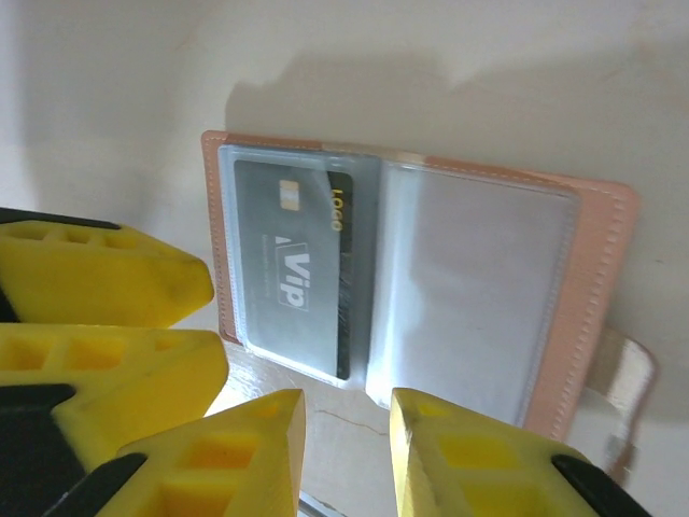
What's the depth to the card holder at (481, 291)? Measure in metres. Approximately 0.142 metres.
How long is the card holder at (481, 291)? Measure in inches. Approximately 6.4 inches.
